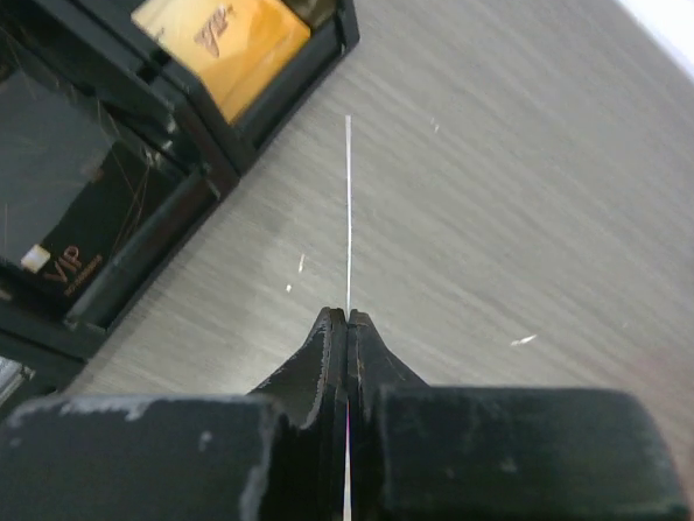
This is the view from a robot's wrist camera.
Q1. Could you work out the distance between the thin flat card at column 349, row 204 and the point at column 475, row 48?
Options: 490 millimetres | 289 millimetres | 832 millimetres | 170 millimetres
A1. 170 millimetres

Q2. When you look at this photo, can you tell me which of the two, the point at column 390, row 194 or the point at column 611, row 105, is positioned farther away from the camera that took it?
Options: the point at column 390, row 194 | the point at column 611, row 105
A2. the point at column 611, row 105

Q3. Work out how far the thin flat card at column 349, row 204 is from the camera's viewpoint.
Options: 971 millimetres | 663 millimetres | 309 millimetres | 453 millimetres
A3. 309 millimetres

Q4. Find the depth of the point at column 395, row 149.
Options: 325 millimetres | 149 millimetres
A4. 325 millimetres

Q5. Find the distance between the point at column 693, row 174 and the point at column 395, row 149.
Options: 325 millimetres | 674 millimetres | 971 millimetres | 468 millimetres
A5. 325 millimetres

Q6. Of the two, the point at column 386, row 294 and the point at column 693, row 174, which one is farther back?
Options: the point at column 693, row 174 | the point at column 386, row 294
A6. the point at column 693, row 174

